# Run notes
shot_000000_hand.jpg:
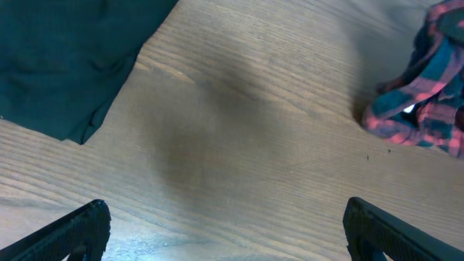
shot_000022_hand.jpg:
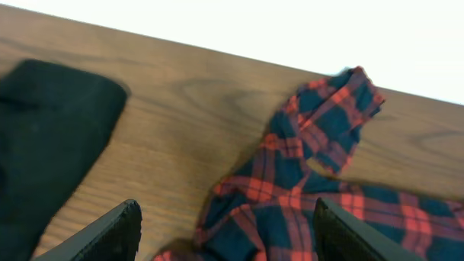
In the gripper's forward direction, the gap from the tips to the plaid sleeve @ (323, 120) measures 248 mm.
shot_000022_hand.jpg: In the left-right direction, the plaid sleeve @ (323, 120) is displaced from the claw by 144 mm to the right.
